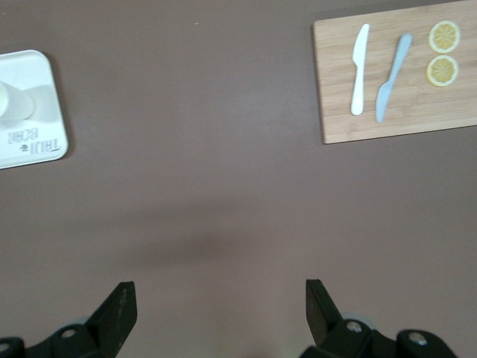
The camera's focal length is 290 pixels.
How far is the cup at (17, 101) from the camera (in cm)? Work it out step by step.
True size ≈ 6.1 cm
Endpoints: (17, 88), (17, 120)
Size in pixels = 120 − 88 = 32 px
Distance = focal length × true size / size in pixels = 290 × 6.1 / 32 = 55.3 cm
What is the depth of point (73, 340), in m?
0.10
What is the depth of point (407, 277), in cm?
62.1
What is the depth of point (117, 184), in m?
0.61
